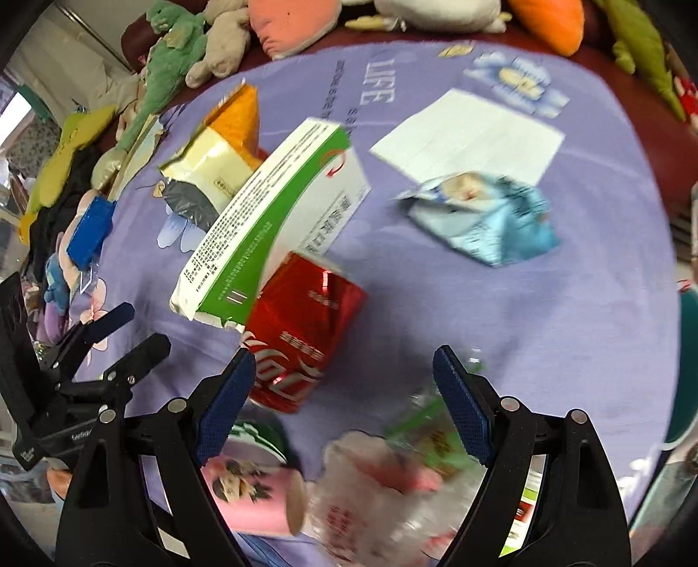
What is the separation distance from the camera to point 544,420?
0.061 metres

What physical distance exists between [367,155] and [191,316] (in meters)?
0.195

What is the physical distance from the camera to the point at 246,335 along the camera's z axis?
0.151 meters

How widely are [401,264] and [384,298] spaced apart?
27mm

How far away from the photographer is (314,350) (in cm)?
14.5

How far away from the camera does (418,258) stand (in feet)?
0.610

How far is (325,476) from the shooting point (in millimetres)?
156

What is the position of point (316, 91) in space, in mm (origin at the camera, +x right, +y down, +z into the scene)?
(-35, -240, 277)

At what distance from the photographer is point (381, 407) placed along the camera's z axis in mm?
164

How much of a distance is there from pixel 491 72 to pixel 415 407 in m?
0.370

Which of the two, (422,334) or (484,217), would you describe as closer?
(484,217)

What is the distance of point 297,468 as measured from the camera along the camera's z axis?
163mm

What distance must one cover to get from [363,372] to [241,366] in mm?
98

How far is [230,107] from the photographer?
137 millimetres

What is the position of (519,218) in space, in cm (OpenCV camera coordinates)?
(10.6, -3.8, 13.4)

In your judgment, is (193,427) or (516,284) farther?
(516,284)

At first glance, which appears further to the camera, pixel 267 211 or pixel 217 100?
pixel 217 100

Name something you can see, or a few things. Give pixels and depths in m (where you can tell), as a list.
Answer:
- red can (301,336): 0.144 m
- clear wrapper (393,480)
- overlapping carton (270,218): 0.151 m
